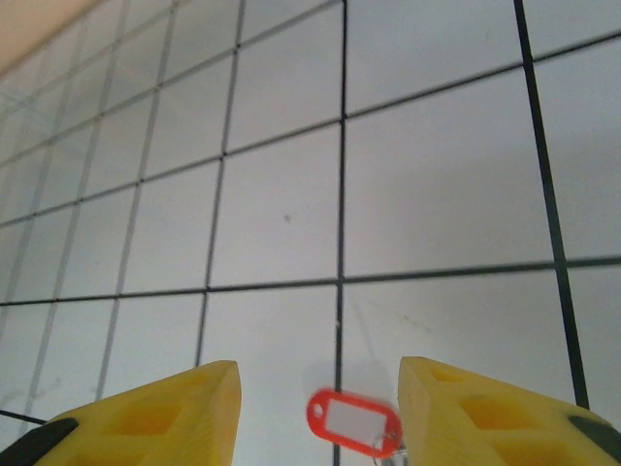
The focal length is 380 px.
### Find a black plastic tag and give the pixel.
Can't see any black plastic tag

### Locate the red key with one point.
(353, 423)

